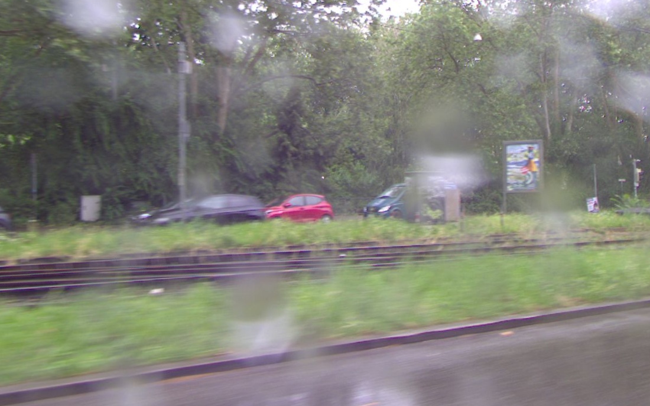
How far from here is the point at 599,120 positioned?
177 feet

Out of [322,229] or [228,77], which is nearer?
[322,229]

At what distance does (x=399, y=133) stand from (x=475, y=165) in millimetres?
26384

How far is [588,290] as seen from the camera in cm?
741

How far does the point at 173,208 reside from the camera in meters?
16.1

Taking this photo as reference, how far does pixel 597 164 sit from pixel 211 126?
113 feet

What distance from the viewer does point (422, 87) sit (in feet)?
151

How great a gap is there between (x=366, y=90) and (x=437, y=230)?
48.1 ft

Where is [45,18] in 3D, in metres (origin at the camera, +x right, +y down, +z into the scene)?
(-8.37, -5.30, 17.30)

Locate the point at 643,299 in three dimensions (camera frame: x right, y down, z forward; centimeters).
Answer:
(416, 121, 760)

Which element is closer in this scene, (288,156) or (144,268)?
(144,268)

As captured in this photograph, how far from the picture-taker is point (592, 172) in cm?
4870

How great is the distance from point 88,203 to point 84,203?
189 millimetres

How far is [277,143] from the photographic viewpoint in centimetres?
2995

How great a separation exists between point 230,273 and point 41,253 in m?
4.78

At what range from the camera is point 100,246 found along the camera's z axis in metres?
13.1

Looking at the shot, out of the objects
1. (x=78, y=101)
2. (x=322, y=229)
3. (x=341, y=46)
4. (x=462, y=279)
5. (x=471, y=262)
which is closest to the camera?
(x=462, y=279)

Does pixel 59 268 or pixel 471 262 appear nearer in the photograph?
pixel 471 262

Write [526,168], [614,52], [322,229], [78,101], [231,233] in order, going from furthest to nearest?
[614,52]
[78,101]
[526,168]
[322,229]
[231,233]

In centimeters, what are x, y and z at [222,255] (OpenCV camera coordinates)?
(-231, 113, 1322)

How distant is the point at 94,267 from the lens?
1034 cm

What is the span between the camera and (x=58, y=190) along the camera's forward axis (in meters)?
25.2

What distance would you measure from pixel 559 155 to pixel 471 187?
8106 mm
